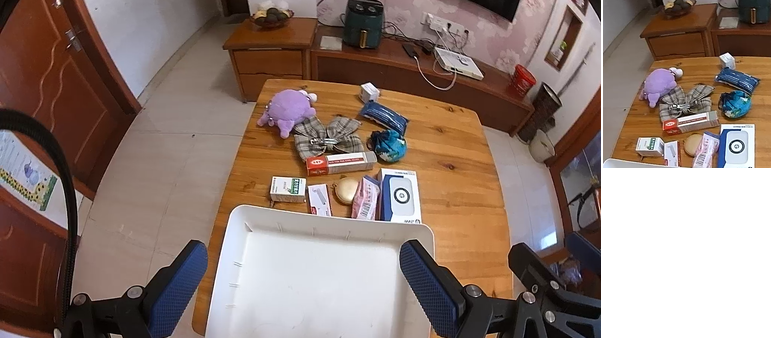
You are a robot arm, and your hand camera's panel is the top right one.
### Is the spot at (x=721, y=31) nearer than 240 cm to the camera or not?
Yes

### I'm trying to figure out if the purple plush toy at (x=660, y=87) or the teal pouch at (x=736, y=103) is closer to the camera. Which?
The teal pouch

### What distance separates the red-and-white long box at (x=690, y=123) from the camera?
About 45 cm

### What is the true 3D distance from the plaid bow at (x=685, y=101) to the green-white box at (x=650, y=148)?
About 15 cm

